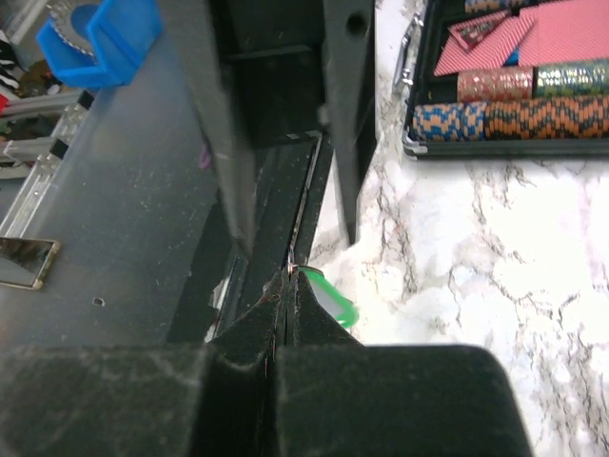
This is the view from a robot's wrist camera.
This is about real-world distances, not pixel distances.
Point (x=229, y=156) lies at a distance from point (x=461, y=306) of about 27.2 cm.
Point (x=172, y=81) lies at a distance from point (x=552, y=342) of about 67.2 cm.
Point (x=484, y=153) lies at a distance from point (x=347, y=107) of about 28.1 cm.
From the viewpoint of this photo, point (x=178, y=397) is 3.2 cm away.
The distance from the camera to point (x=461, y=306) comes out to 33.4 cm.
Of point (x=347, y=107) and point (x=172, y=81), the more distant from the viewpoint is point (x=172, y=81).
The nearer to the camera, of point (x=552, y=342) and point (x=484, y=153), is point (x=552, y=342).
